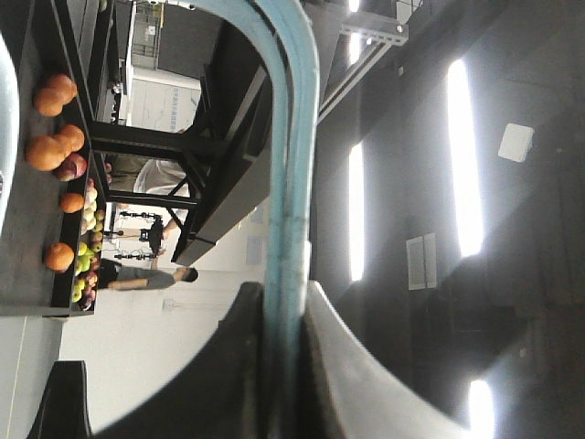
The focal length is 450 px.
**Question:** Please compare point (34, 162) and point (203, 181) and say which is nearer to the camera. Tell me briefly.
**Answer:** Point (34, 162), by the look of it.

**Question:** Is point (100, 140) in front of point (258, 299), as seen from the camera?
**Answer:** nope

**Question:** Find the distance between point (301, 307) and point (52, 29). (Unit: inches) Tell me briefly.
**Answer:** 47.6 inches or so.

**Question:** quick q: point (52, 29) under 70 inches from the cam?
**Answer:** yep

**Question:** Let me know whether point (301, 307) is farther from the camera than 2 inches.
**Answer:** yep

**Question:** How far are point (34, 162) and point (100, 140) from each other? (Unit: inches) Tell me briefly.
**Answer:** Around 30.0 inches, point to point.

**Question:** Give me the range from the camera to point (261, 332). (Unit: inches) Tell me briefly.
**Answer:** 4.1 inches, roughly.

